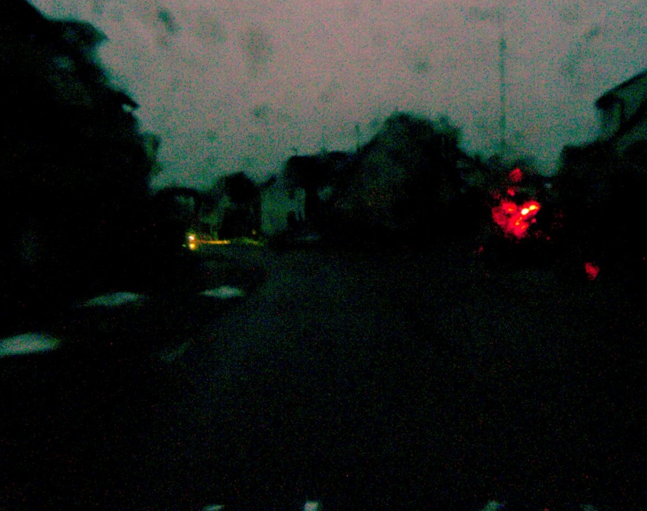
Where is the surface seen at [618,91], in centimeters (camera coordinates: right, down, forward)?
(1437, -802, 2634)

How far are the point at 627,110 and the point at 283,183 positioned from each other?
33.6m

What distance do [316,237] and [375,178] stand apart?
618cm

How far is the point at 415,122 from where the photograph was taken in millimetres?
36378

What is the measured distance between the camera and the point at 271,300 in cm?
1298

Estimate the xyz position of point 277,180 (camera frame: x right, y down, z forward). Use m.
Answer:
(-4.85, -7.79, 55.33)

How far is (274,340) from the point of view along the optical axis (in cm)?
832

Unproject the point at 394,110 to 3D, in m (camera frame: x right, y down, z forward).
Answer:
(4.74, -9.67, 35.91)

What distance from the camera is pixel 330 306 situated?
11.2 m

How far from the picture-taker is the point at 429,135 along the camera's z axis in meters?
36.3

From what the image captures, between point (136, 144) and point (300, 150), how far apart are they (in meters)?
19.6

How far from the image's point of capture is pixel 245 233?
2726 inches

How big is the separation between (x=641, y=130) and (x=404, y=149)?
50.2ft

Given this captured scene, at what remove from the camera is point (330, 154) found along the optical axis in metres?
56.1

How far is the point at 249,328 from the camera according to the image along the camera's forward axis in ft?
31.2

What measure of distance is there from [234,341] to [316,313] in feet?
8.62

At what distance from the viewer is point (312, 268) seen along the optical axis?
20875mm
